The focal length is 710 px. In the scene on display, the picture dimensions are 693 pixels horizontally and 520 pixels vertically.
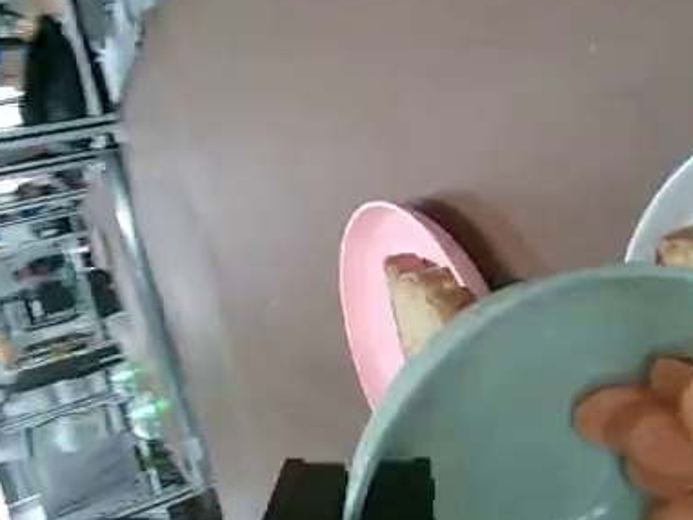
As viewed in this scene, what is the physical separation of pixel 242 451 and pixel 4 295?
2.701 meters

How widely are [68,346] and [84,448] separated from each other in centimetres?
65.3

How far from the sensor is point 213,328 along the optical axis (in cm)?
123.5

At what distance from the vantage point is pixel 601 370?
0.171 m

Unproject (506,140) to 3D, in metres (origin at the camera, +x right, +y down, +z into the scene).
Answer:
(0.076, -0.057, 0.331)

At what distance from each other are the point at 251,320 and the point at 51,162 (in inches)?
65.79

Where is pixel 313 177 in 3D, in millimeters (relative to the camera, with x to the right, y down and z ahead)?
(-26, -68, 583)

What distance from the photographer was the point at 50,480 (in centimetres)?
318.3

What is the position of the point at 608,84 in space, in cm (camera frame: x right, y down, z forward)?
(10.0, -6.7, 26.3)

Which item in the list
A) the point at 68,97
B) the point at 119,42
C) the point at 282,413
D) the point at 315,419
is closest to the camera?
the point at 315,419

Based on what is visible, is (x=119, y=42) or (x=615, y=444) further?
(x=119, y=42)

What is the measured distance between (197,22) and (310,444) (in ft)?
1.629

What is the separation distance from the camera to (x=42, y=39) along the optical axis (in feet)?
7.338

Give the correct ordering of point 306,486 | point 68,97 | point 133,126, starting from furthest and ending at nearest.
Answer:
point 68,97
point 133,126
point 306,486

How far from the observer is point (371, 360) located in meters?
0.509

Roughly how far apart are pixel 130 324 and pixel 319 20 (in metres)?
2.804

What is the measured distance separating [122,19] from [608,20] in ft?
3.714

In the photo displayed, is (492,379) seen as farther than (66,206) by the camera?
No

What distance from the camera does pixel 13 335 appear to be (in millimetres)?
3567

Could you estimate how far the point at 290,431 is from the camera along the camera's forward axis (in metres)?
0.908

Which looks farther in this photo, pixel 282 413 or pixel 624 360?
pixel 282 413

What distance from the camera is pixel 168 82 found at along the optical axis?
3.402 ft

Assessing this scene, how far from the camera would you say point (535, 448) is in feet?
0.582
